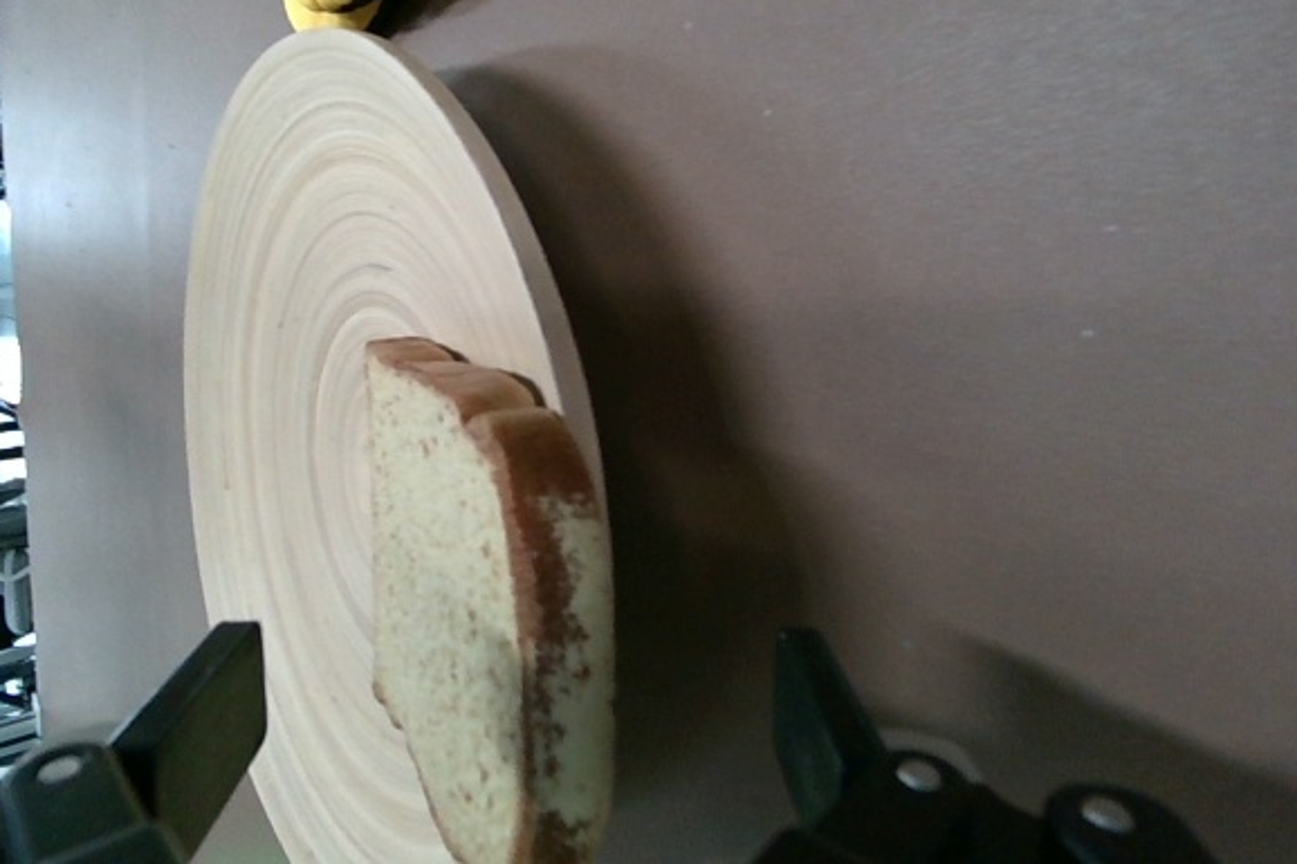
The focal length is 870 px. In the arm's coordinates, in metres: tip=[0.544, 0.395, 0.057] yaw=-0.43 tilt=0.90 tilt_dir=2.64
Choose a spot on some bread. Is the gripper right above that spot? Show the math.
Bread: pixel (492, 532)
Where the gripper would land: (527, 645)
Offset right in the image ≈ -0.004 m
Offset up in the image ≈ 0.021 m
Image right, in the arm's axes = (cos(yaw), sin(yaw)) = (cos(-0.43), sin(-0.43)) = (0.909, -0.417)
Image up, in the arm's axes = (-sin(yaw), cos(yaw)) = (0.417, 0.909)
Move = offset right × image right + offset up × image up = -0.004 × (0.909, -0.417) + 0.021 × (0.417, 0.909) = (0.005, 0.021) m
Target = tip + move = (0.544, 0.395) + (0.005, 0.021) = (0.549, 0.416) m
Distance to move = √(0.005² + 0.021²) = 0.022 m
Lined up (within 0.02 m)? 0.022 ≥ 0.02, so no
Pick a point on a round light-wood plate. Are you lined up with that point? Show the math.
Round light-wood plate: pixel (362, 214)
Where the gripper would land: (527, 645)
Offset right in the image ≈ -0.146 m
Offset up in the image ≈ 0.090 m
Image right, in the arm's axes = (cos(yaw), sin(yaw)) = (cos(-0.43), sin(-0.43)) = (0.909, -0.417)
Image up, in the arm's axes = (-sin(yaw), cos(yaw)) = (0.417, 0.909)
Move = offset right × image right + offset up × image up = -0.146 × (0.909, -0.417) + 0.090 × (0.417, 0.909) = (-0.095, 0.143) m
Target = tip + move = (0.544, 0.395) + (-0.095, 0.143) = (0.449, 0.538) m
Distance to move = √((-0.095)² + 0.143²) = 0.172 m
Lined up (within 0.02 m)? 0.172 ≥ 0.02, so no
